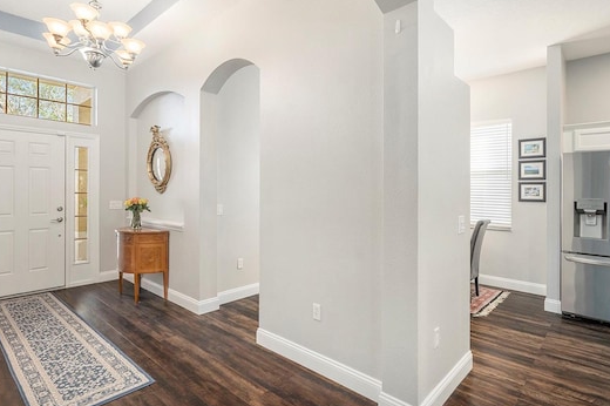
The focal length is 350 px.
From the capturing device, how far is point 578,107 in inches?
173

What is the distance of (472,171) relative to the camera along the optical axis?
5.39 meters

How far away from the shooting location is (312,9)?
2.65 meters

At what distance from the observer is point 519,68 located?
4683 millimetres

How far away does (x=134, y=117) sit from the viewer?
534cm

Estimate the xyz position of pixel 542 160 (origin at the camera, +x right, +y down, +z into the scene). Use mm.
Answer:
(3163, -579, 4680)

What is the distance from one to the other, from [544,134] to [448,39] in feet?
10.5

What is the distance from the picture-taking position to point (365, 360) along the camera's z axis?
2436 millimetres

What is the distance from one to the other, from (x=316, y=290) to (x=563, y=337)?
8.40 ft

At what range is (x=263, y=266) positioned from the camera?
10.3ft

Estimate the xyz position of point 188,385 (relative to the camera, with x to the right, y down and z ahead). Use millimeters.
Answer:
(-828, 1283, 2534)

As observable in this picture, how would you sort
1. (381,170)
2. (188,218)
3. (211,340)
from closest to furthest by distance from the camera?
(381,170)
(211,340)
(188,218)

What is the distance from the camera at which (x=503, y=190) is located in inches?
199

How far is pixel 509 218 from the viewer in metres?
5.03

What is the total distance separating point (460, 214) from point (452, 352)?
3.22 ft

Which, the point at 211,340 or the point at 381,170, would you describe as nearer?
the point at 381,170

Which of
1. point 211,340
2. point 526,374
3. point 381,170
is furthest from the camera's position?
point 211,340

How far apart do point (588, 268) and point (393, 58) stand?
342 cm

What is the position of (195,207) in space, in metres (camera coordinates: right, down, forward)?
(-1.26, 0.04, 4.01)

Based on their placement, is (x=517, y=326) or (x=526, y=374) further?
(x=517, y=326)

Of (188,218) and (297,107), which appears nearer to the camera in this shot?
(297,107)

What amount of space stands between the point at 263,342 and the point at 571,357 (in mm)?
2615

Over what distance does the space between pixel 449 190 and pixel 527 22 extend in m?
2.31
